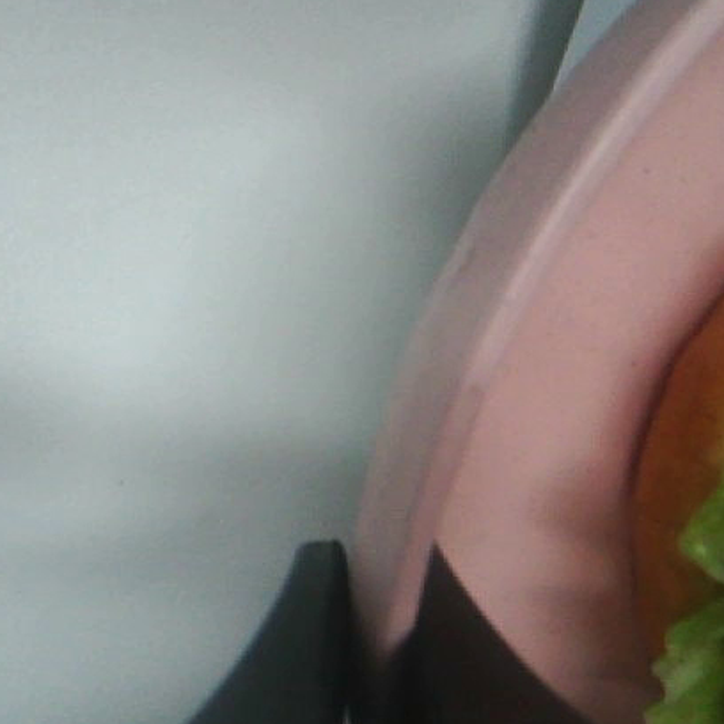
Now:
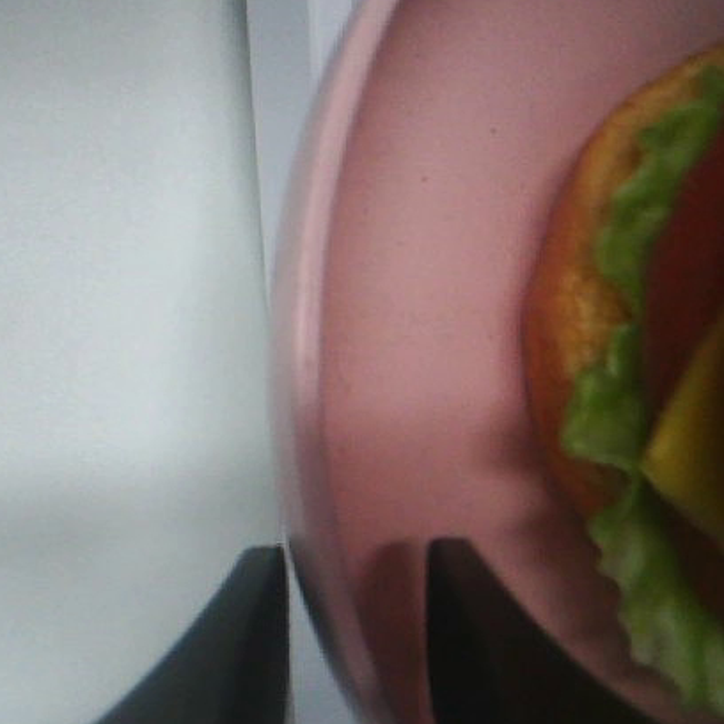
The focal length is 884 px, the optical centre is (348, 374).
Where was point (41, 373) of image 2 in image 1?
[274, 233]
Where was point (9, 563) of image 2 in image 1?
[182, 390]
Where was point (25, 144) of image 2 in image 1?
[347, 23]
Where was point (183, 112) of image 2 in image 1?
[476, 55]
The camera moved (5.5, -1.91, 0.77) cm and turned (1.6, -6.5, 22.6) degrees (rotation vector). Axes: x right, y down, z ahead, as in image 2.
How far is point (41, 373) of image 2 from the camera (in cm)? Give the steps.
In image 1: (274, 233)
Lens distortion: small
Corrected for the turn = (274, 233) rotated by (-1.6, 6.5, -22.6) degrees = (329, 278)
Disparity in x = 329 - 41 = 288 px
Pixels from centre = 329 - 348 = -19 px
Depth = (focal length · move right - pixels from centre · move ahead) / disparity = (884 · 5.5 - (-19) · 0.77) / 288 = (4862 - (-14.63)) / 288 = 4876.63 / 288 = 16.9 cm
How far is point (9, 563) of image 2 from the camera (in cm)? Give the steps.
In image 1: (182, 390)
Lens distortion: small
Corrected for the turn = (182, 390) rotated by (-1.6, 6.5, -22.6) degrees = (305, 456)
Disparity in x = 305 - 9 = 296 px
Pixels from centre = 305 - 348 = -43 px
Depth = (focal length · move right - pixels from centre · move ahead) / disparity = (884 · 5.5 - (-43) · 0.77) / 296 = (4862 - (-33.11)) / 296 = 4895.11 / 296 = 16.5 cm
